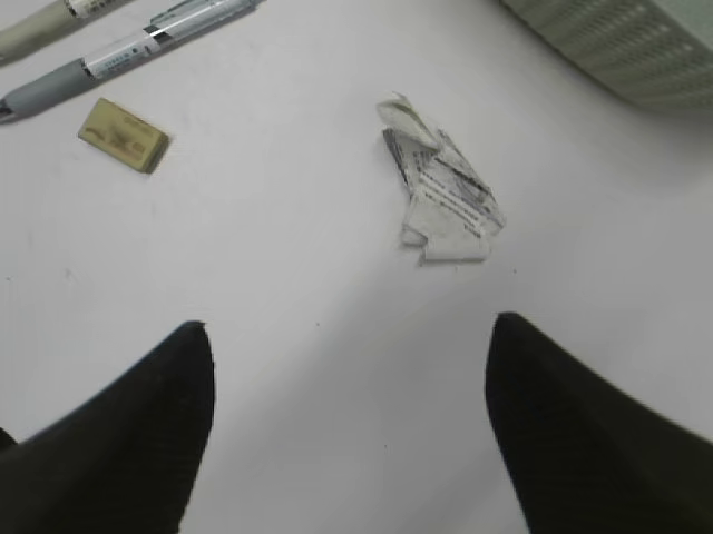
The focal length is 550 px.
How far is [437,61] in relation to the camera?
0.271m

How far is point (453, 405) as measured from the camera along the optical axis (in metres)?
0.277

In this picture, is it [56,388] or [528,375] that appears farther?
[56,388]

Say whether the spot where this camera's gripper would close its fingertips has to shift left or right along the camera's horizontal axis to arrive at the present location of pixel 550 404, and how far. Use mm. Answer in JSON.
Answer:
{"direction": "right", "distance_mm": 33}

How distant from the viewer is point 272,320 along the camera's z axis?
0.268m

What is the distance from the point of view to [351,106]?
26.8 centimetres

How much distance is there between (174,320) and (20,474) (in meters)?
0.204

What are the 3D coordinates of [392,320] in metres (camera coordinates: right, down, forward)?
(0.017, 0.038, 0.273)

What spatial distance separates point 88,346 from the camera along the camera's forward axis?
0.263 metres

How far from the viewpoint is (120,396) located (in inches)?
3.40

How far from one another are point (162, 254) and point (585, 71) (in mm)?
228

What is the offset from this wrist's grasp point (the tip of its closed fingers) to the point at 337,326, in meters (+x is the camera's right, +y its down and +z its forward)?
(-0.010, 0.015, 0.150)

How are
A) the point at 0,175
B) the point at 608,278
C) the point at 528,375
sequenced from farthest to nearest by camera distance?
the point at 608,278 > the point at 0,175 > the point at 528,375

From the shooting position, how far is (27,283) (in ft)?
0.851

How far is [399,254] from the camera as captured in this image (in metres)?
0.272

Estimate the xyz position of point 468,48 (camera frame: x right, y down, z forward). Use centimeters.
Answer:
(5.4, -9.8, 27.2)

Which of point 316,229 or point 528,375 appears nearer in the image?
point 528,375

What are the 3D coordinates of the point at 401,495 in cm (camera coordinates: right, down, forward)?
(2.2, 12.7, 27.8)

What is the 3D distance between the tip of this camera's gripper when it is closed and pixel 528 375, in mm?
39

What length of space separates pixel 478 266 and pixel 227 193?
0.129 m

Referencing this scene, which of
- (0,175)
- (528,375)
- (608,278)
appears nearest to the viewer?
(528,375)

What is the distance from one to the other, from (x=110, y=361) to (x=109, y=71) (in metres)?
0.136

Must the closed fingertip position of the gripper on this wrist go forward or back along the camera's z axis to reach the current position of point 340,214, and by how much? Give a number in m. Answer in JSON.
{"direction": "forward", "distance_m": 0.148}

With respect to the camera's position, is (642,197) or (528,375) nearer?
(528,375)

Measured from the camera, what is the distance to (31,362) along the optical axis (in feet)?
0.858

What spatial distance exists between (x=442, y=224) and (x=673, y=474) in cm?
20.7

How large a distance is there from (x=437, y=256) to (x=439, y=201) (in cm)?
2.7
